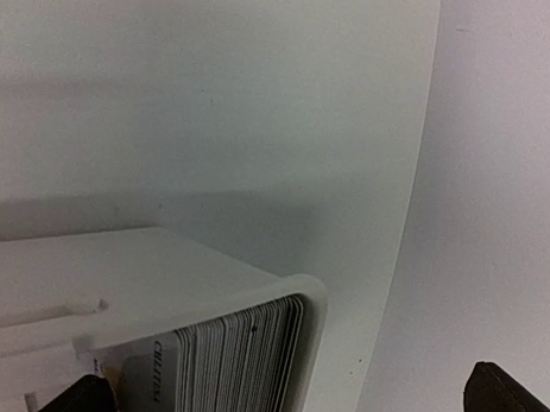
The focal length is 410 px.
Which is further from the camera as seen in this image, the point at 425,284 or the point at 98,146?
the point at 425,284

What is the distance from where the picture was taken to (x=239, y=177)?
158 mm

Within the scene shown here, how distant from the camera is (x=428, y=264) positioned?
0.299m

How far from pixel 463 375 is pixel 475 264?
0.096m

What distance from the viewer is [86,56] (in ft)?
0.336

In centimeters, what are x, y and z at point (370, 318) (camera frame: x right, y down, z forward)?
(6.9, 8.2, 28.5)

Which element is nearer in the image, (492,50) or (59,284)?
(59,284)

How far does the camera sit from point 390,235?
0.877 feet

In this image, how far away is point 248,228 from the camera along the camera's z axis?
0.555 feet

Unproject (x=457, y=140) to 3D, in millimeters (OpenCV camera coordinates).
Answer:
(131, -46, 270)

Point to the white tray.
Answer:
[162, 278]

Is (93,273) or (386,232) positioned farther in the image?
(386,232)

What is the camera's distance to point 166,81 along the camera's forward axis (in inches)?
4.86

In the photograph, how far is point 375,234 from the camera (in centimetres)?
25.1

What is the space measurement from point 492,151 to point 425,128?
53 mm

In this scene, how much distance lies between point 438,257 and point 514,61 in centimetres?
15.4

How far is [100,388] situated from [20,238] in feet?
0.162

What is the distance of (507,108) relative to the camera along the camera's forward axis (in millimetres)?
241
